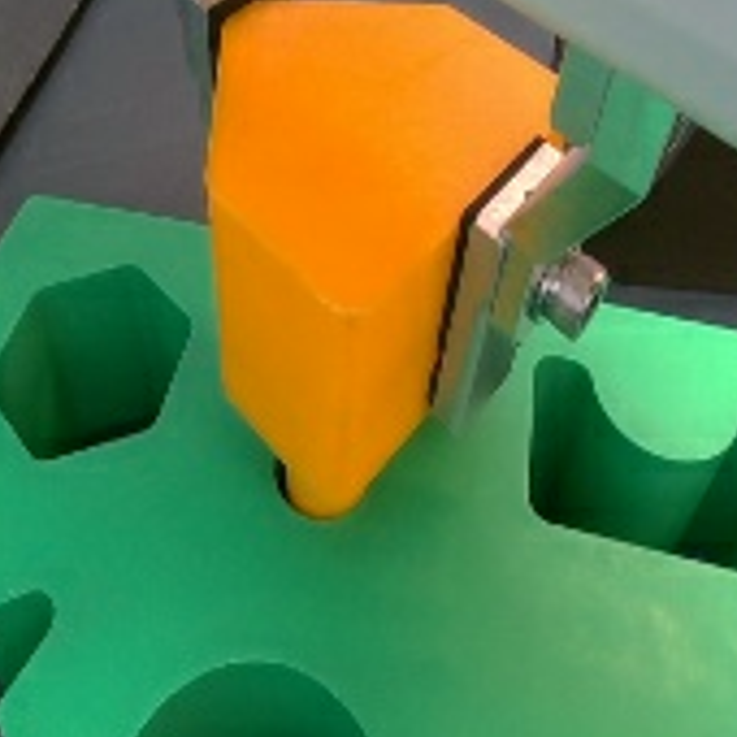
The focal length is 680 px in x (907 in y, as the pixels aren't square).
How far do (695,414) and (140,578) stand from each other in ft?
0.443

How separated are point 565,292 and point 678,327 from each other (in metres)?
0.092

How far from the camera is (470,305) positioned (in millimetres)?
120

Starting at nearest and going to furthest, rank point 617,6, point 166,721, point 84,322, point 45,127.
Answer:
point 617,6
point 166,721
point 84,322
point 45,127

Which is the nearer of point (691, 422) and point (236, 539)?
point (236, 539)

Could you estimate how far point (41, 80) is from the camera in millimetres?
336

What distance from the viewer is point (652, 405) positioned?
0.573ft

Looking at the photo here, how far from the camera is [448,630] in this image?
140 mm

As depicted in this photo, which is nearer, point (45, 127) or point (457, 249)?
point (457, 249)

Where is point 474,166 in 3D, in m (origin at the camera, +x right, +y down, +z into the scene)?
(0.018, -0.026, 0.121)

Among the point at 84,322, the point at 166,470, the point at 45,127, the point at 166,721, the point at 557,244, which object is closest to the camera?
the point at 557,244

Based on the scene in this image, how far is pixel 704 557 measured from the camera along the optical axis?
208 mm

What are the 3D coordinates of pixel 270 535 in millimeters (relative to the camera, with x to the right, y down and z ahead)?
(-22, 28, 148)

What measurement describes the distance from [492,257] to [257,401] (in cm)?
4.9

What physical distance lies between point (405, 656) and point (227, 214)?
74 millimetres

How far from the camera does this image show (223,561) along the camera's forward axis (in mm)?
144

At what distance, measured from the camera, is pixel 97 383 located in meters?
0.205

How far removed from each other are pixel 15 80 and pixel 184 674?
0.917ft

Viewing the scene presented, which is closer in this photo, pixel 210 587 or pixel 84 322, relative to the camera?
pixel 210 587

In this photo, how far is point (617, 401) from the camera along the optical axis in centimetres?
17.5

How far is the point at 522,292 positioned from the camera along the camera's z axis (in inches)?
4.45

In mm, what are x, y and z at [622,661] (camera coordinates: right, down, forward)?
(51, 44, 139)
